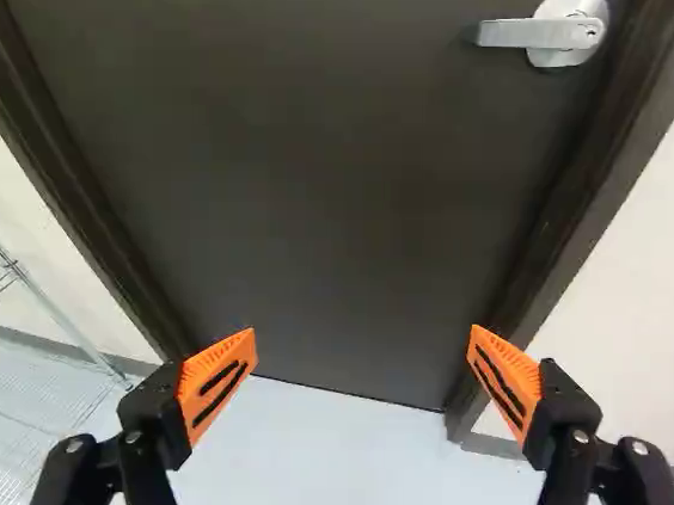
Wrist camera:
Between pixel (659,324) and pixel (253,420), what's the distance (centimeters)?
105 cm

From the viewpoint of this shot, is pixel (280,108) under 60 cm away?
yes

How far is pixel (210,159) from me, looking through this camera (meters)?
0.54 m

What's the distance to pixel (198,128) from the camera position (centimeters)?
51 cm

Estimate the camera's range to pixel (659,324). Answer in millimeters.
441 mm

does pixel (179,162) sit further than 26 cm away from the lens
yes

